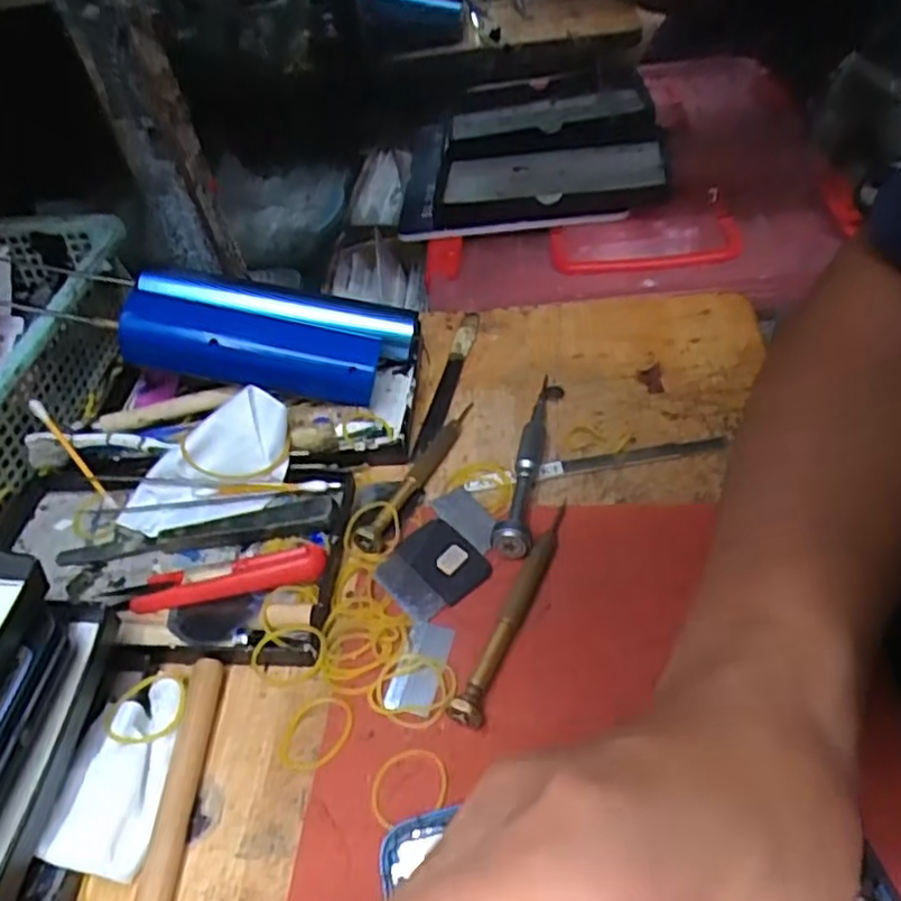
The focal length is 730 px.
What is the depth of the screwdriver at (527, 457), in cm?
35.5
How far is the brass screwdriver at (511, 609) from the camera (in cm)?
29.9
